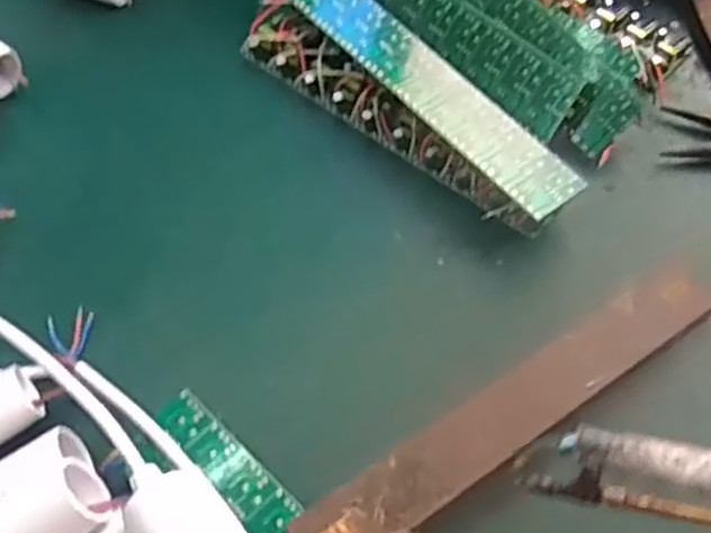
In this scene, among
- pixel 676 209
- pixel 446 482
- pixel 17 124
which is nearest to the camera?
pixel 446 482

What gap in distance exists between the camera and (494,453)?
0.311 meters

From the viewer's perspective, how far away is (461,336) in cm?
35.4

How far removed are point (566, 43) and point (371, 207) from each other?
0.131 meters

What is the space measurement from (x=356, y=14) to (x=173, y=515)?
26.6cm

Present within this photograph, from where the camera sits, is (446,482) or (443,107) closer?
(446,482)

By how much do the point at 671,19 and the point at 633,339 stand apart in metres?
0.211

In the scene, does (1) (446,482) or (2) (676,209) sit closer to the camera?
(1) (446,482)

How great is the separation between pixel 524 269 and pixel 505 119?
75 millimetres

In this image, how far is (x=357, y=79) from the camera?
0.413m

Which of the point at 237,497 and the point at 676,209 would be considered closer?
the point at 237,497

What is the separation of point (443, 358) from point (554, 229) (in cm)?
9.0

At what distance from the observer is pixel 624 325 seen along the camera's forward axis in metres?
0.330

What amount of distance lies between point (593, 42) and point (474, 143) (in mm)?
102

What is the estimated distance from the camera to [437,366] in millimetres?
351

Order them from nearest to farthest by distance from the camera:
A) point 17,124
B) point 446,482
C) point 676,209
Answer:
point 446,482 < point 676,209 < point 17,124

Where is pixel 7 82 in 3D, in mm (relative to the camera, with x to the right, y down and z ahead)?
(-182, -99, 441)

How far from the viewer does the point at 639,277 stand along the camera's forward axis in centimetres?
34.7

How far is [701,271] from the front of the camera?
1.132ft

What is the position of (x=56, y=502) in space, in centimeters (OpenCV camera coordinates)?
(-10.9, 8.8, 31.0)

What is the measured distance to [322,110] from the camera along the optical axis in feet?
1.400

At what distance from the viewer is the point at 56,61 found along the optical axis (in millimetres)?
462

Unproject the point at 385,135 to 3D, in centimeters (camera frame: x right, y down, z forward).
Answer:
(1.7, -6.9, 40.8)
